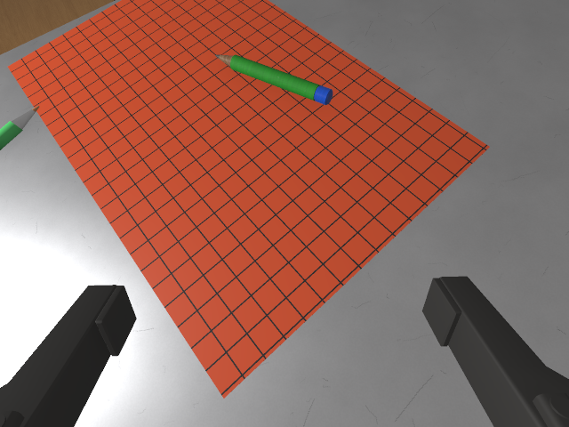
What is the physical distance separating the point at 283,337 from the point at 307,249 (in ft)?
0.162

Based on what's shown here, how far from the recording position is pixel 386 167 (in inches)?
7.55

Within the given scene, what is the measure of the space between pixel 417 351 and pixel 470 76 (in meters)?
0.189

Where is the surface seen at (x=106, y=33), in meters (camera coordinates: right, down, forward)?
(-0.162, -0.163, 0.274)

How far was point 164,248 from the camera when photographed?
185 mm

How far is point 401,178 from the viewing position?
7.39 inches

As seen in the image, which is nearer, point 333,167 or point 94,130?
point 333,167

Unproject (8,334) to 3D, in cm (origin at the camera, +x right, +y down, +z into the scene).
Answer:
(-15.9, 7.0, 17.4)

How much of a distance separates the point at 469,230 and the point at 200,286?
15.7 centimetres

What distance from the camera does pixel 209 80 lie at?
0.779ft

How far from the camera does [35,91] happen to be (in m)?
0.253

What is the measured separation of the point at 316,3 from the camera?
26.2 cm

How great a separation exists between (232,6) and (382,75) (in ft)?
0.503

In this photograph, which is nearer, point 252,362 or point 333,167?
point 252,362

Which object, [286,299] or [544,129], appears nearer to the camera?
[286,299]

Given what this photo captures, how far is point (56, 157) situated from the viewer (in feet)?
0.731

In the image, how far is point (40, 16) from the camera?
1657 millimetres

